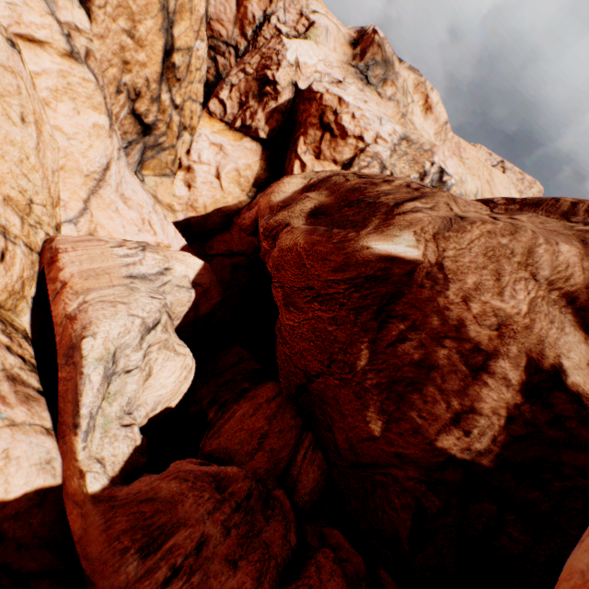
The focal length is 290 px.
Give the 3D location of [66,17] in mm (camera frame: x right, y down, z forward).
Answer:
(-9668, -11777, 12500)

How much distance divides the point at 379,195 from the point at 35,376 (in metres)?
13.5

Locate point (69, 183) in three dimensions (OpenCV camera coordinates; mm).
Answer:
(-9867, -4863, 12914)

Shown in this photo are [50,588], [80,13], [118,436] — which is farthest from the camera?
[80,13]

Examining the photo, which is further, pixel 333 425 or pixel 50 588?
pixel 333 425

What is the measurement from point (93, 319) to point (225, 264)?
66.2 ft

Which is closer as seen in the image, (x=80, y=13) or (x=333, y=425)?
(x=333, y=425)

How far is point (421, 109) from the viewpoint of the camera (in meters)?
37.5

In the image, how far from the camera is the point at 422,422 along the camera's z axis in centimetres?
887

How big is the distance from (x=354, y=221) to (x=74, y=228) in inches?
482

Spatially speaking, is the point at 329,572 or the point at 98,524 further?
the point at 329,572

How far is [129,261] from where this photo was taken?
11.5m

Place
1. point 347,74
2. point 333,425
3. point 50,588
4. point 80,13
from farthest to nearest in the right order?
point 347,74
point 80,13
point 333,425
point 50,588

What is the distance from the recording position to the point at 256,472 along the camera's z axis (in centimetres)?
1323

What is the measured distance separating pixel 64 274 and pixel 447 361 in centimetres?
1236

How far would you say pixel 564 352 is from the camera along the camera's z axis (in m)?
7.85

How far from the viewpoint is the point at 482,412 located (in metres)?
8.32

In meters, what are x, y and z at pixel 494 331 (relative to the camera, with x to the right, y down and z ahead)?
(5.49, 1.02, 8.07)

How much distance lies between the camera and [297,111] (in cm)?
2809

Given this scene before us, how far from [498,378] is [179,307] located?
39.5 feet

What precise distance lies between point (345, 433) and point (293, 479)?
4577 millimetres

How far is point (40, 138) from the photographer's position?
441 inches

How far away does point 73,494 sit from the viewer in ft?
22.2
